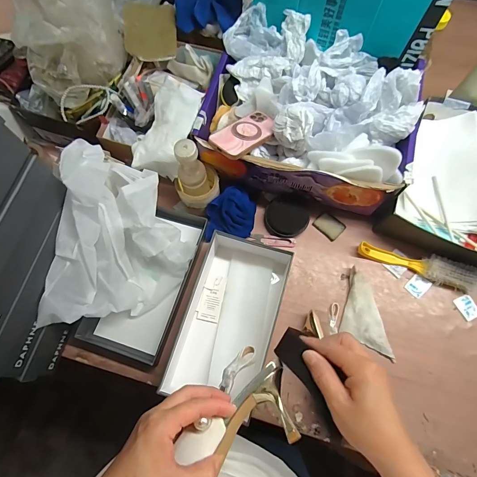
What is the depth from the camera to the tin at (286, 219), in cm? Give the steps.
Edges: (263, 217), (310, 217)
Actual span parallel to the image plane ≈ 9.8 cm
Apparent span = 310 - 263 = 47 px
Focal length ≈ 310 px
Depth = focal length · actual span / apparent span = 310 · 9.8 / 47 = 64.6 cm
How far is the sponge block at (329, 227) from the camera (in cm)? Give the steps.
Edges: (318, 216), (340, 235)
Actual span parallel to the image plane ≈ 6.3 cm
Apparent span = √((340 - 318)² + (235 - 216)²) = 29 px
Depth = focal length · actual span / apparent span = 310 · 6.3 / 29 = 67.3 cm
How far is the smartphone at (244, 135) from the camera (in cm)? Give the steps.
Edges: (218, 149), (273, 121)
Actual span parallel to the image plane ≈ 12.0 cm
Apparent span = √((273 - 218)² + (149 - 121)²) = 62 px
Depth = focal length · actual span / apparent span = 310 · 12.0 / 62 = 60.0 cm
